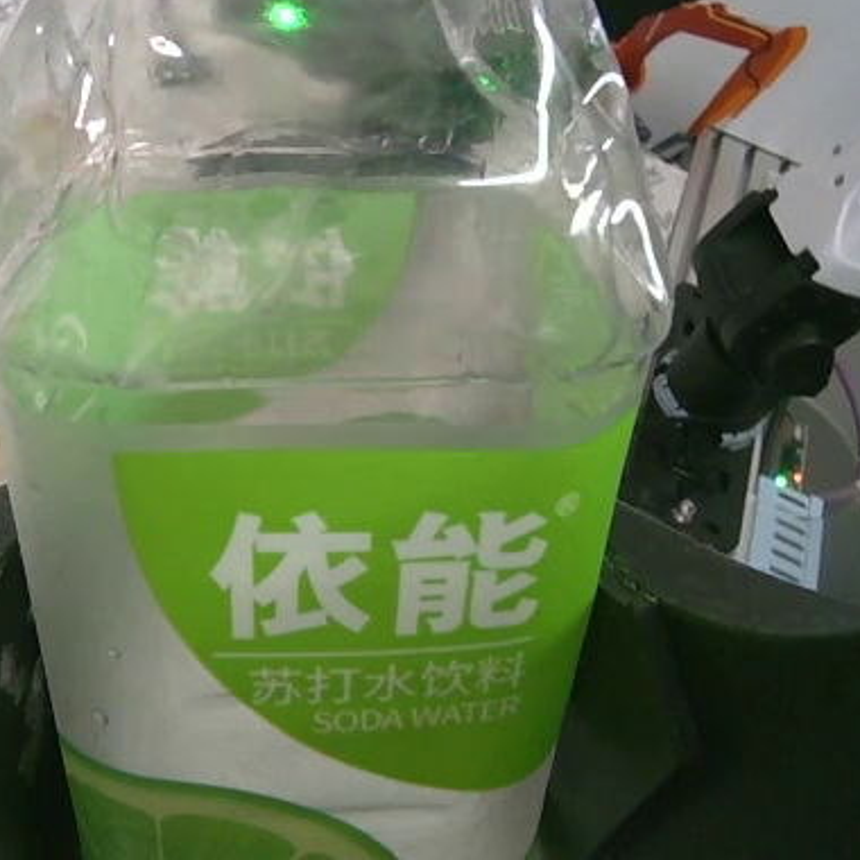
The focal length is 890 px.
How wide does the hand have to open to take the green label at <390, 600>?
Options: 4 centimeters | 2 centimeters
4 centimeters
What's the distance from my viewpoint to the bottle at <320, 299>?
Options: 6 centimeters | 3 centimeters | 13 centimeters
6 centimeters
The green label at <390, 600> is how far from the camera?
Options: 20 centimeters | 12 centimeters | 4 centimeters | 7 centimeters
7 centimeters
